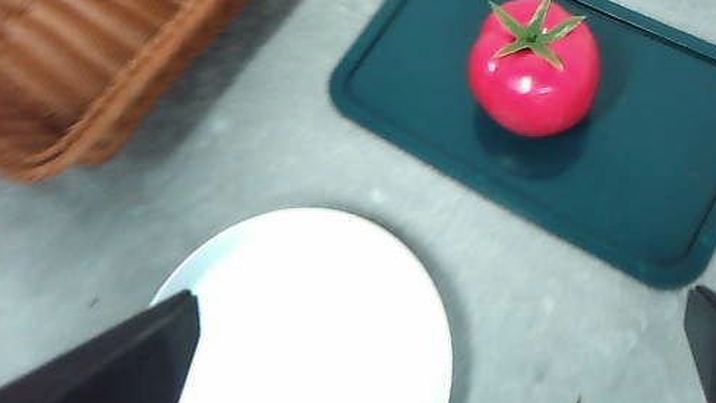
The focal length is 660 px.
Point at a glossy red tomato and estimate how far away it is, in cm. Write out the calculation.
Pixel: (533, 65)
Edges: (507, 130), (563, 9)
Size in the image = sqrt((563 - 507)^2 + (130 - 9)^2) = 133 px
Real size ≈ 7.8 cm
Depth = focal length * real size / size in the image = 660 * 7.8 / 133 = 38.7 cm
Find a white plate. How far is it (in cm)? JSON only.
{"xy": [315, 364], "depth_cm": 38.2}
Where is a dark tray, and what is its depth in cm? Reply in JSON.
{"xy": [665, 169], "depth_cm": 40.6}
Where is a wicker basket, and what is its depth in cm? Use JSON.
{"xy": [65, 65], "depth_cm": 47.4}
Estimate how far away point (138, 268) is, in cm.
41.9
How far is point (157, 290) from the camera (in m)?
0.41
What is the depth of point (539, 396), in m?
0.37
